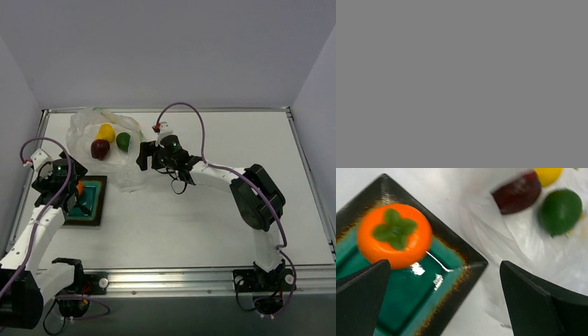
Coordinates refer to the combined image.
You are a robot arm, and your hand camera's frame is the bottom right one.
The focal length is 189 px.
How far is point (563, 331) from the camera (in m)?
0.066
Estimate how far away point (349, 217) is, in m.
0.247
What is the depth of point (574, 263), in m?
0.385
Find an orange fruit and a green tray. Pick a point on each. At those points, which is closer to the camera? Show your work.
Orange fruit: at (395, 242), depth ~ 21.4 cm
Green tray: at (420, 303), depth ~ 26.3 cm
Compare the depths: 21.4 < 26.3
Closer: orange fruit
